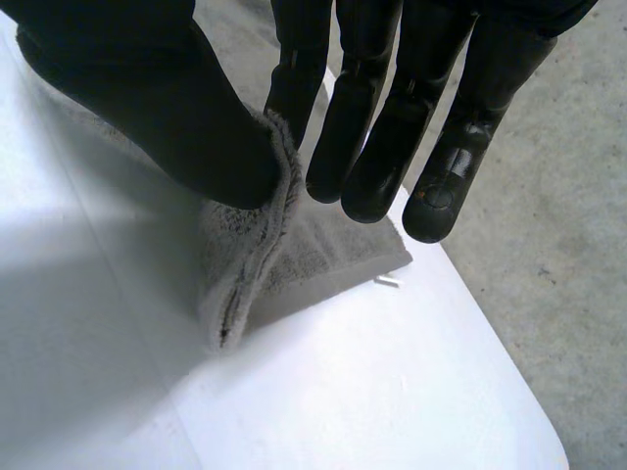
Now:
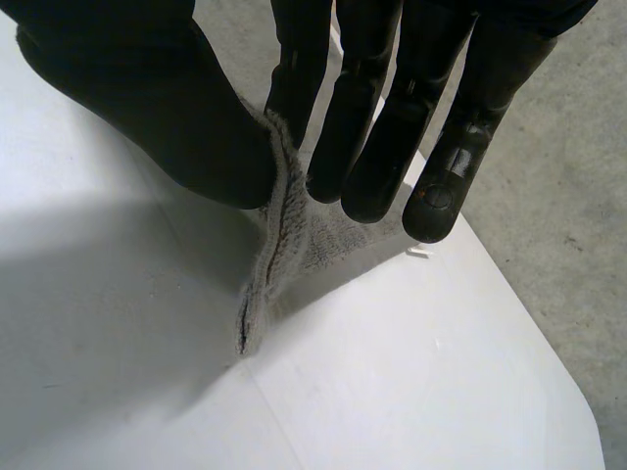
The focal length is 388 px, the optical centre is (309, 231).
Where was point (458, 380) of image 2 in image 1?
[423, 423]
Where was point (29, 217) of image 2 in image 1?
out of view
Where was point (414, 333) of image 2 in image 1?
[379, 373]
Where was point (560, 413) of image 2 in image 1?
[531, 452]
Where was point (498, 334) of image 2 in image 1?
[469, 369]
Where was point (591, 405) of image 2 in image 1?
[562, 441]
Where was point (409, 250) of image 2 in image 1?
[377, 278]
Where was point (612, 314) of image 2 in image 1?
[584, 349]
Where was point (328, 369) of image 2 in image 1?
[277, 419]
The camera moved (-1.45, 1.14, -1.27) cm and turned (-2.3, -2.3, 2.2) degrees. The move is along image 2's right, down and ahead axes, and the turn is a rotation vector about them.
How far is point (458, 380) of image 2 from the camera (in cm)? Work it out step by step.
Match in image 1: (423, 423)
Lens distortion: small
Corrected for the turn = (423, 423) rotated by (2.3, 2.3, -2.2) degrees = (445, 402)
Shift in y = 402 - 380 = 22 px
Pixels from centre = 402 - 231 = 171 px
Depth = (focal length × move down - pixels from centre × move ahead) / shift = (388 × 1.14 - 171 × (-1.27)) / 22 = (442.32 - (-217.17)) / 22 = 659.49 / 22 = 30.0 cm
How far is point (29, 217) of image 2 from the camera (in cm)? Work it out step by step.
Match in image 1: out of view, so can't triangulate
Depth by eye ≈ 13.2 cm
